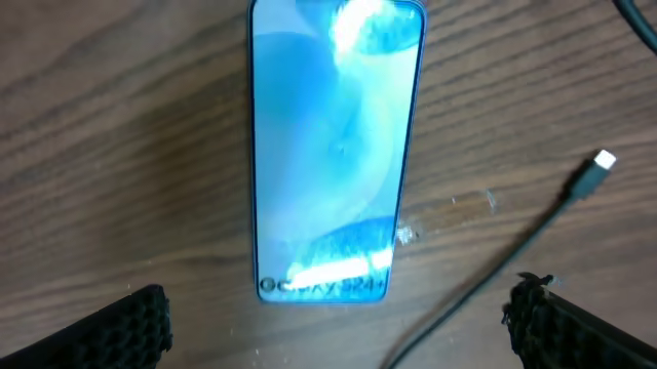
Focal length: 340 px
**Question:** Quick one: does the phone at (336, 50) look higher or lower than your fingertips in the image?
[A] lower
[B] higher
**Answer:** [B] higher

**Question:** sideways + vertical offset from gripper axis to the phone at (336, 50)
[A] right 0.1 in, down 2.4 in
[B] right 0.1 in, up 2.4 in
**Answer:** [B] right 0.1 in, up 2.4 in

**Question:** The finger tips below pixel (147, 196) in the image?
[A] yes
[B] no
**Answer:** [A] yes

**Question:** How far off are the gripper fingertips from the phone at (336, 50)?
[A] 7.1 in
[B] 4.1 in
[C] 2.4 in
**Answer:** [B] 4.1 in

